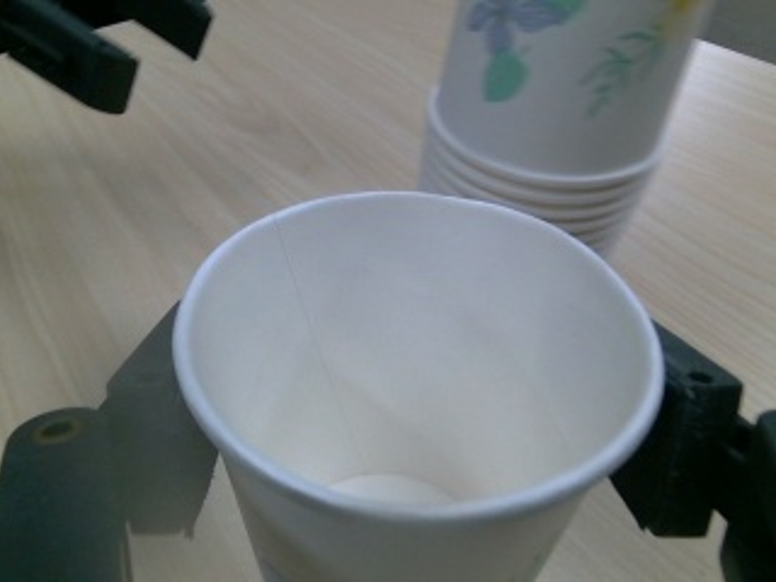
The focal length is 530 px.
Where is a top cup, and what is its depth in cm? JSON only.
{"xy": [566, 66], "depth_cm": 12.5}
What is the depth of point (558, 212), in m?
0.150
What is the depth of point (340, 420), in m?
0.114
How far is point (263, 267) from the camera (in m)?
0.090
